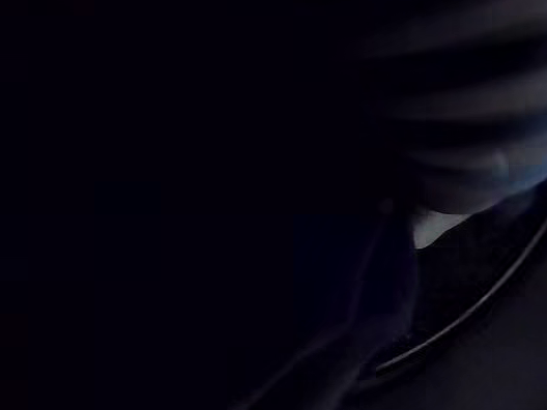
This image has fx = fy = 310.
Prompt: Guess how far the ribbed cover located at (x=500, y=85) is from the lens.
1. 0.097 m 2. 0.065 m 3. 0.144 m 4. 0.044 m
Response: 2. 0.065 m

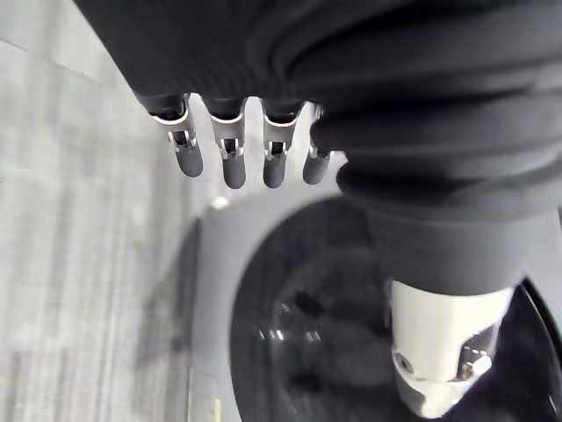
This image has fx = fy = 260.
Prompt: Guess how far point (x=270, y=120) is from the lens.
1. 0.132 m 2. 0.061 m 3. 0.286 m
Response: 1. 0.132 m

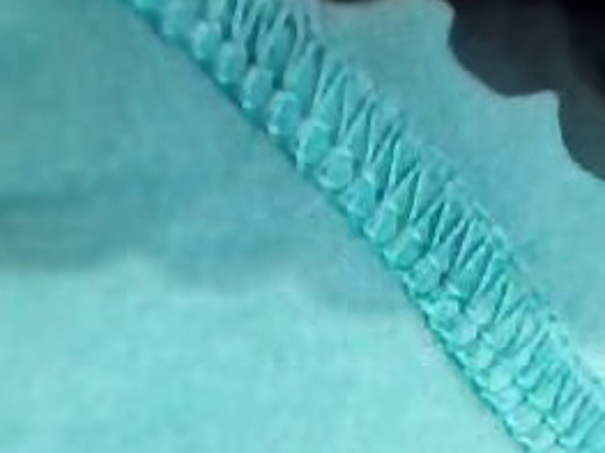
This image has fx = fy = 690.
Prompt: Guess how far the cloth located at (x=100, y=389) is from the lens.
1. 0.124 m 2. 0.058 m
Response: 2. 0.058 m

